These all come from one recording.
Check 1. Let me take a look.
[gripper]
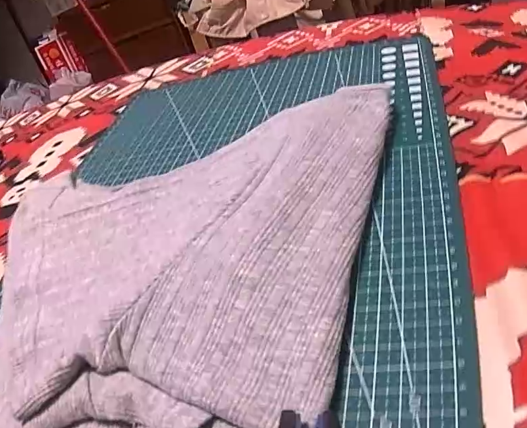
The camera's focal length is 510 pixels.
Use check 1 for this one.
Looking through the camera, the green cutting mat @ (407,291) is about 7.9 inches away.
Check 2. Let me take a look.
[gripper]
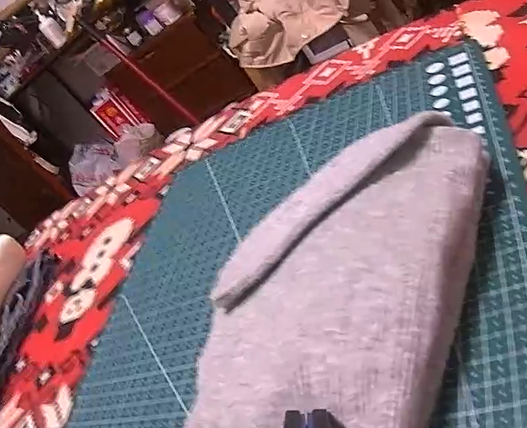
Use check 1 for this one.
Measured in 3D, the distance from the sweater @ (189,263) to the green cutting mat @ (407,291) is 3.7 inches.
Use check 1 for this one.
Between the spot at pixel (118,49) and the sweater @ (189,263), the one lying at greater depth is the spot at pixel (118,49).
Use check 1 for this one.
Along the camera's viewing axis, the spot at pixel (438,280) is 7.9 inches out.
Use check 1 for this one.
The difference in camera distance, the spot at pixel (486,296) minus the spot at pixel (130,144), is -8.9 inches.
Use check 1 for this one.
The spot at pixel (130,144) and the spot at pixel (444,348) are 12.5 inches apart.
